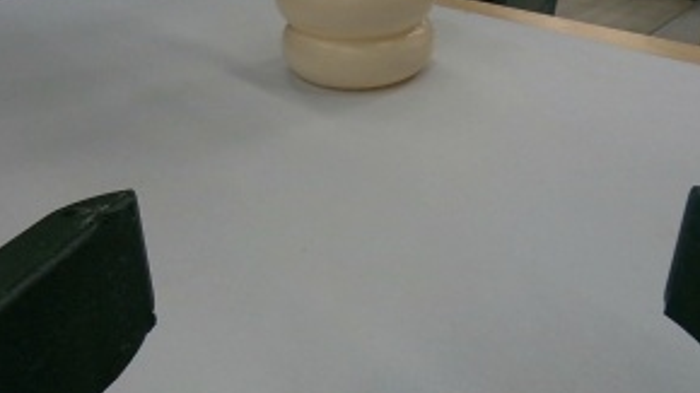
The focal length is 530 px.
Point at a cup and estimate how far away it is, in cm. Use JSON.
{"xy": [353, 8], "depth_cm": 30.1}
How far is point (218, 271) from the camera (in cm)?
20.8
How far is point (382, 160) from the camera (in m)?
0.270
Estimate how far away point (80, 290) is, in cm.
6.9
